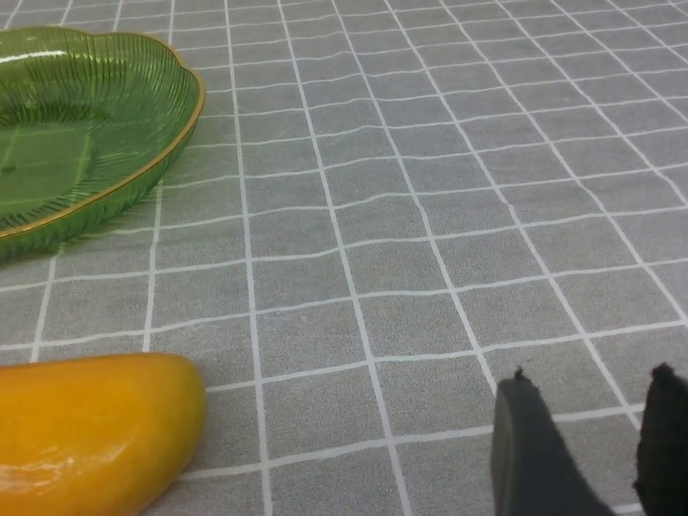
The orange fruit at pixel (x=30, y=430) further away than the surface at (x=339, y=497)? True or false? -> False
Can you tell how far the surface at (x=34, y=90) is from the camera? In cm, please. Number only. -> 45.7
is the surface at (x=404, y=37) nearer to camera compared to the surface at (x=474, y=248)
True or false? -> False
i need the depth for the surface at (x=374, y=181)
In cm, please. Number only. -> 38.5
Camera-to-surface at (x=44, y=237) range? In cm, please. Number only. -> 31.7
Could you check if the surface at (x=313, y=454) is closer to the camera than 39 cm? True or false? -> True
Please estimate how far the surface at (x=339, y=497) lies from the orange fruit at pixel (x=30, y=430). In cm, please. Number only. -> 10.4
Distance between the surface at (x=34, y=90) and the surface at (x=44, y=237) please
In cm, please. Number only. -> 19.0
